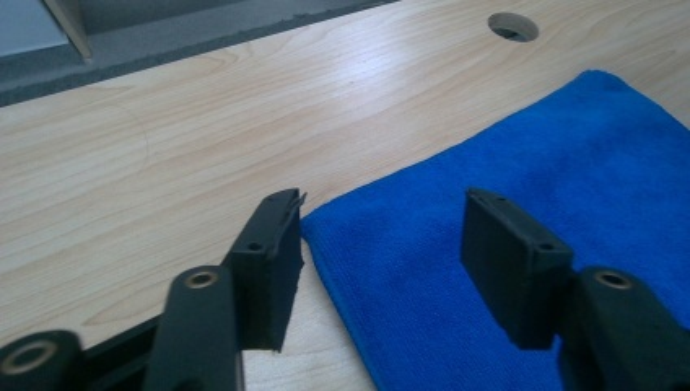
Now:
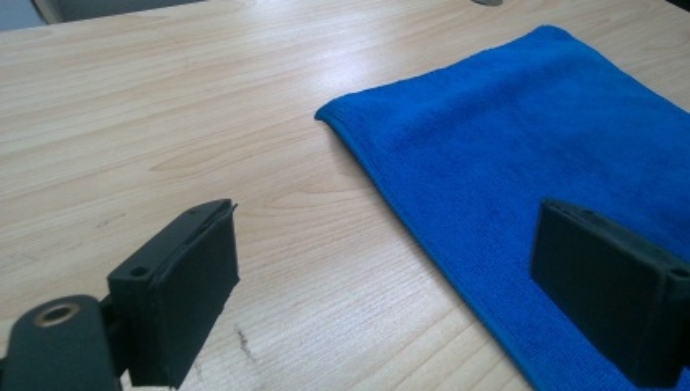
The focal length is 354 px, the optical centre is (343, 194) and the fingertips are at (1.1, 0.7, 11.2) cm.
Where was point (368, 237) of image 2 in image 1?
out of view
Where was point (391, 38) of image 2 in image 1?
[397, 99]
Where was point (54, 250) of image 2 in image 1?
out of view
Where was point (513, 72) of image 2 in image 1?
[548, 153]
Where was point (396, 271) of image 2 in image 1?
out of view
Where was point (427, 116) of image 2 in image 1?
[432, 234]
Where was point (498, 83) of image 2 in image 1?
[528, 172]
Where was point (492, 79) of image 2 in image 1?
[520, 165]
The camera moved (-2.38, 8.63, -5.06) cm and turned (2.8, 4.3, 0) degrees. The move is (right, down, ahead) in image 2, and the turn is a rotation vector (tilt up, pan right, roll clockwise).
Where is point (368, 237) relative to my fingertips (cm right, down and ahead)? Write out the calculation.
In image 1: out of view, so can't triangulate
Depth ≈ 20.0 cm
Right of the camera = (x − centre x) × depth ÷ focal length = (368 − 343) × 20.0 ÷ 354 = 1.4 cm
Down from the camera = (y − centre y) × depth ÷ focal length = (237 − 194) × 20.0 ÷ 354 = 2.4 cm
Offset = (right, down, depth) − fingertips = (1.4, 2.4, 20.0) − (1.1, 0.7, 11.2) = (0.3, 1.7, 8.8) cm
Between the fingers? no
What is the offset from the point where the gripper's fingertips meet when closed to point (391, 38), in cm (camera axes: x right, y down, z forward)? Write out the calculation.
In image 1: (397, 99)
Lens distortion: small
Without the rotation = (397, 99) rotated by (-2.8, -4.3, 0) degrees = (370, 118)
Disparity in y = 118 − 38 = 80 px
Pixels from centre = 118 − 194 = -76 px
Depth = (focal length × move down − pixels from centre × move ahead) ÷ disparity = (354 × 8.63 − (-76) × (-5.06)) ÷ 80 = (3055.02 − 384.56) ÷ 80 = 2670.46 ÷ 80 = 33.4 cm
Right of the camera = (x − centre x) × depth ÷ focal length = (391 − 343) × 33.4 ÷ 354 = 4.5 cm
Down from the camera = (y − centre y) × depth ÷ focal length = (38 − 194) × 33.4 ÷ 354 = -14.7 cm
Offset = (right, down, depth) − fingertips = (4.5, -14.7, 33.4) − (1.1, 0.7, 11.2) = (3.4, -15.4, 22.2) cm
Between the fingers? no
